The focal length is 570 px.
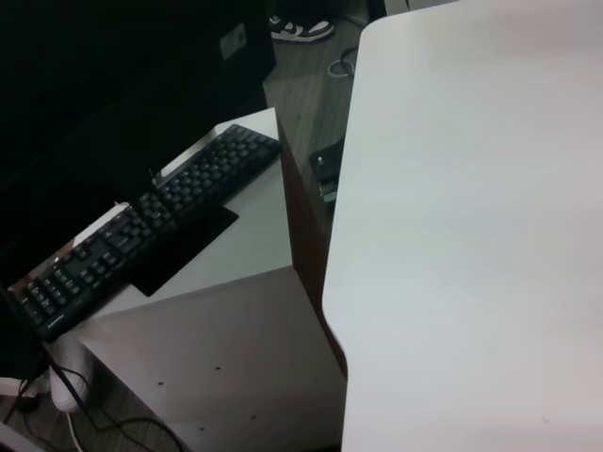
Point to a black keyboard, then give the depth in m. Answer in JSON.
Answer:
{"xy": [142, 227], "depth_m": 0.789}

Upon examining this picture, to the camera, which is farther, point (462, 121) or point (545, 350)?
point (462, 121)

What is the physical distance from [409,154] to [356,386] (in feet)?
0.672

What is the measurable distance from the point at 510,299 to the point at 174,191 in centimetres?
57.3

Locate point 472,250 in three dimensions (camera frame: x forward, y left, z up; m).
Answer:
(0.387, -0.112, -0.014)

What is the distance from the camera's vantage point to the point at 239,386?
0.925 meters

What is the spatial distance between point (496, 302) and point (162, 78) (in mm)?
493

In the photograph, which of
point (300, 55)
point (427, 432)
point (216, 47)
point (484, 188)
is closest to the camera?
point (427, 432)

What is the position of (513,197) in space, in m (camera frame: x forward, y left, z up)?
(0.407, -0.147, 0.023)

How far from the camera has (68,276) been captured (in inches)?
30.27

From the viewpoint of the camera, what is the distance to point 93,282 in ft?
2.455

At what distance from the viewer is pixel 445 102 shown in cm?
49.9

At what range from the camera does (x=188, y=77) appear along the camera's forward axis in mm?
714

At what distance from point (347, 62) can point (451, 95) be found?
1.506m

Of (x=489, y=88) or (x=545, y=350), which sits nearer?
(x=545, y=350)

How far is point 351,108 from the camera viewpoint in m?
0.533

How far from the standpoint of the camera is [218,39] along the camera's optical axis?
719 mm

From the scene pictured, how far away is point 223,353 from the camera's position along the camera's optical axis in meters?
0.848
